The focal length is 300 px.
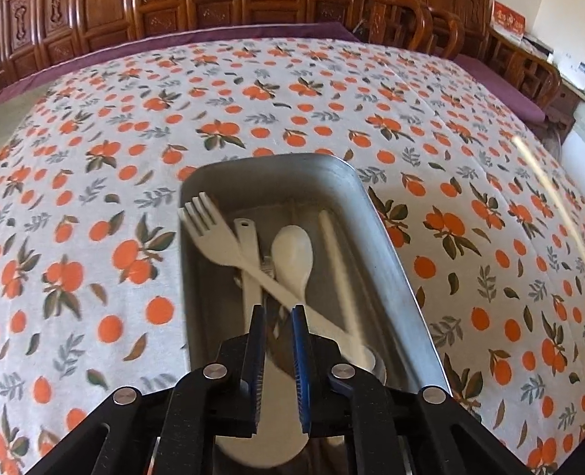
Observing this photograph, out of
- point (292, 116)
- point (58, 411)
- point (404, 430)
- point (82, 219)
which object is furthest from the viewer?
point (292, 116)

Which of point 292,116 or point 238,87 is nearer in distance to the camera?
point 292,116

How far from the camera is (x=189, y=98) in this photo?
0.347 m

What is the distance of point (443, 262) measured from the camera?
0.229 meters

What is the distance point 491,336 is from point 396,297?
0.113m

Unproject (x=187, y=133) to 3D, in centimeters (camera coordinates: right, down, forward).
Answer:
(-11.6, -11.8, 30.0)

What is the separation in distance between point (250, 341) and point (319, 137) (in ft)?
0.870

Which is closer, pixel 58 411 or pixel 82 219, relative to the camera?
pixel 58 411

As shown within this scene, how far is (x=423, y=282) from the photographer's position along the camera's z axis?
0.711 ft

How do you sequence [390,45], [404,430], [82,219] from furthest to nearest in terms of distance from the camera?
[390,45], [82,219], [404,430]

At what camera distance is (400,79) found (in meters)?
0.453

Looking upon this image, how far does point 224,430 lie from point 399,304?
131 millimetres

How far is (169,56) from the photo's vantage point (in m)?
0.450

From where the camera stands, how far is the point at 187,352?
0.121 m

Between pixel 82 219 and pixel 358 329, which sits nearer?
pixel 358 329

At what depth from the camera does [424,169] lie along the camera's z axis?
29.9 cm

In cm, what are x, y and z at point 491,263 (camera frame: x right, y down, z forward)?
(19.1, 2.4, 23.4)

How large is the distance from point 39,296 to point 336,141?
0.329 meters

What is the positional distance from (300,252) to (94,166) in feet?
0.814

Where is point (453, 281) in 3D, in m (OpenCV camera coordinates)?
(0.136, 0.036, 0.219)

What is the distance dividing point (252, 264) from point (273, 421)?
0.093 meters

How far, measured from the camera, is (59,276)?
0.186 meters

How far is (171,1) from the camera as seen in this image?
2.645ft
